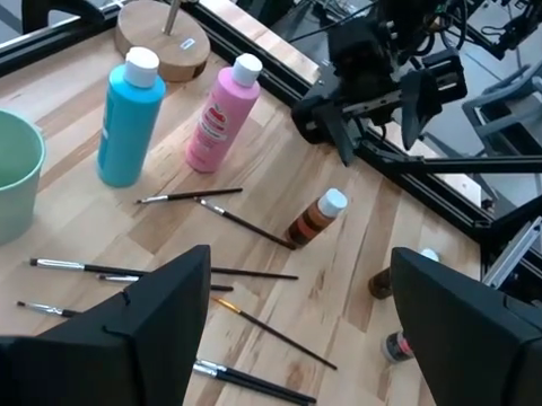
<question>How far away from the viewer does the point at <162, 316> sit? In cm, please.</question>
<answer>7.2 centimeters</answer>
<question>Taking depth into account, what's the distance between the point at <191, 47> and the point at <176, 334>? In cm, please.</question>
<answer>56.0 centimeters</answer>
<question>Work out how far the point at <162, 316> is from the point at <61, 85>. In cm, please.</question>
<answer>48.9 centimeters</answer>
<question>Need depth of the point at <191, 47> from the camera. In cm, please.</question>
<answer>56.2 centimeters</answer>
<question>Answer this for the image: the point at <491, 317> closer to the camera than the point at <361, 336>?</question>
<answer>Yes</answer>
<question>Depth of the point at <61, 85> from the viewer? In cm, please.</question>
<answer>45.9 centimeters</answer>
